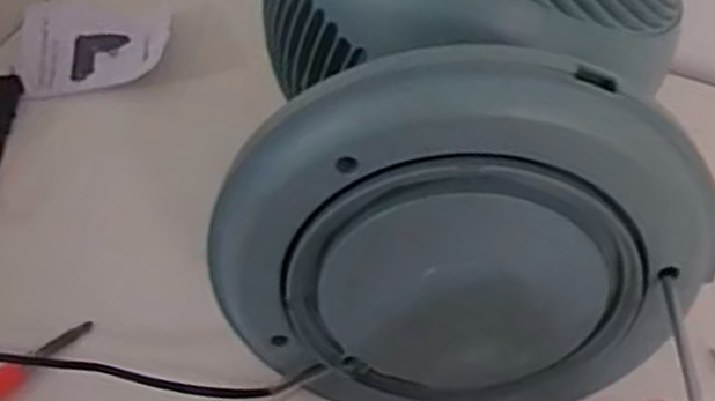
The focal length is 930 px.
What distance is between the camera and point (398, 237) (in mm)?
428

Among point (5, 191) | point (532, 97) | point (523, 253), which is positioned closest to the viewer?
point (532, 97)

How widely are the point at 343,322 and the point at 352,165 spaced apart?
10.0cm

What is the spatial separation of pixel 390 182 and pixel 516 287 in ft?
0.30

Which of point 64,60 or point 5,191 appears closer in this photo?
point 5,191

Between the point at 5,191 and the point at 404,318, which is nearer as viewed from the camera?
the point at 404,318

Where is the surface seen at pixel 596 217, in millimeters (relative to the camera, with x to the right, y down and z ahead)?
(108, 8, 421)

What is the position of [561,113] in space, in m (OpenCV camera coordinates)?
(0.087, -0.037, 0.395)

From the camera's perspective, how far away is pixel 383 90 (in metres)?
0.39

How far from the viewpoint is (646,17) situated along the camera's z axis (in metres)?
0.52

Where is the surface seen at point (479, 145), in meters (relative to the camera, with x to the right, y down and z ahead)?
(0.053, -0.024, 0.402)

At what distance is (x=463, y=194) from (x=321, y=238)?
0.07 metres

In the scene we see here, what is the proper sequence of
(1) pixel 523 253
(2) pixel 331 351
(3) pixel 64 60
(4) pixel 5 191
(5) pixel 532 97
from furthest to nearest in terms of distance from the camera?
1. (3) pixel 64 60
2. (4) pixel 5 191
3. (2) pixel 331 351
4. (1) pixel 523 253
5. (5) pixel 532 97

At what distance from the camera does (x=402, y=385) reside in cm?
49.4

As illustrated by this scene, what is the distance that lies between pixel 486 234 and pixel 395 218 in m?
0.04

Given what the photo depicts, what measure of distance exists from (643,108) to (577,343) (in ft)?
0.45

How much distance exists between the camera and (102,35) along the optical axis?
2.484 ft

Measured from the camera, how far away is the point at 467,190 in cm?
41.2

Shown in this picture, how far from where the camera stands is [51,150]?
0.66m

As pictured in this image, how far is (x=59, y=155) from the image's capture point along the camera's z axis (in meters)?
0.66

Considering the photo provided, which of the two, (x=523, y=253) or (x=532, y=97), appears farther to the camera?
(x=523, y=253)

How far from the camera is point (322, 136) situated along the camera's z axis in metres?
0.40
